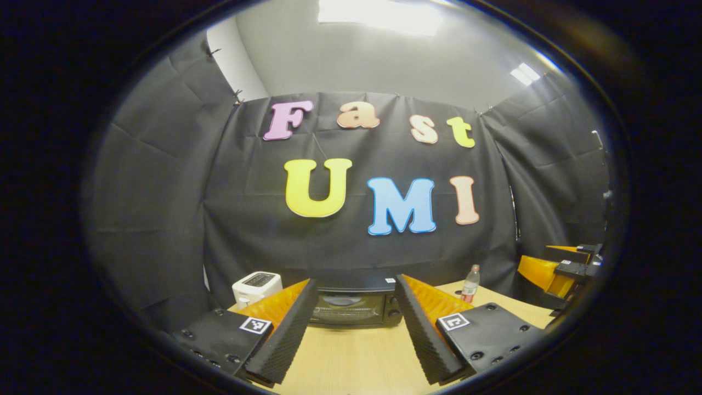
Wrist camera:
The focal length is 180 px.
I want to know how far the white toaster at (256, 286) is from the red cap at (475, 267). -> 855 mm
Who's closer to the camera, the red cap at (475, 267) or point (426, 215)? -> The red cap at (475, 267)
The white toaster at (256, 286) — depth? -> 483 mm
